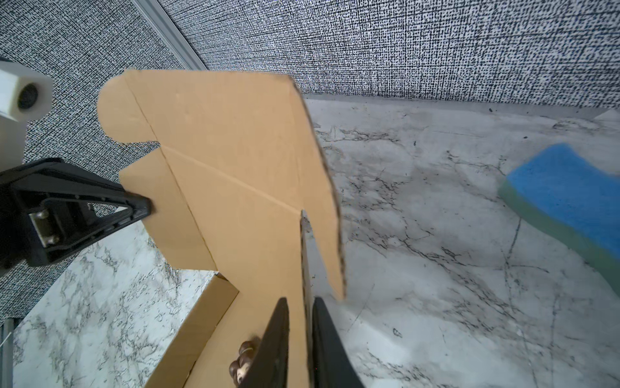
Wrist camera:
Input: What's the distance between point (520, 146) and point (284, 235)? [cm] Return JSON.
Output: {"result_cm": 30.2}
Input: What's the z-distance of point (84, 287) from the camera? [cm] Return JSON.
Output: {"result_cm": 44.3}
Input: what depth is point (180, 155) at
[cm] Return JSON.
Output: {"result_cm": 14.5}
